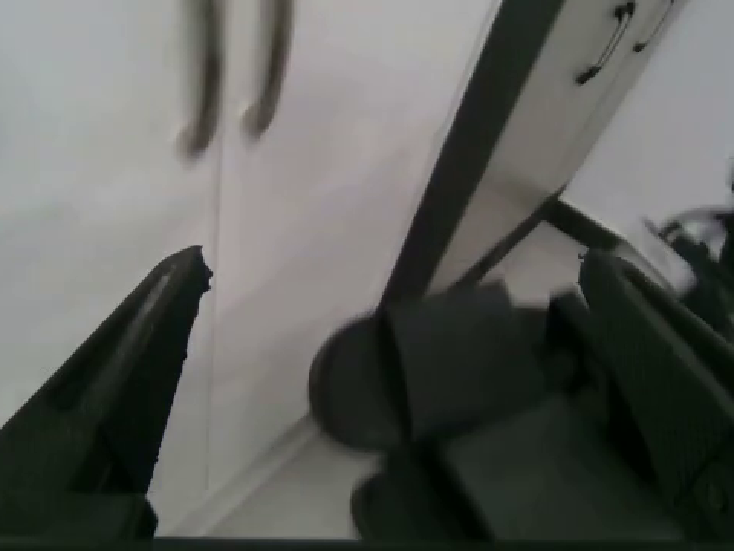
From the look of it, the point at x=601, y=26 is 0.707 m from the camera.
Behind the point at x=684, y=132, at a greater camera distance, sits the point at x=545, y=238, by 0.278 m.
The camera sees the point at x=713, y=55 at a depth of 0.993 m.
The image puts the point at x=702, y=28 at a depth of 0.986 m.
Going straight from the point at x=664, y=83 to the point at x=636, y=189 covers 0.241 m.
Along the camera's viewing axis, the point at x=664, y=83 is 1.064 m out.
The distance between the lens and the point at x=636, y=189 is 1.195 m.
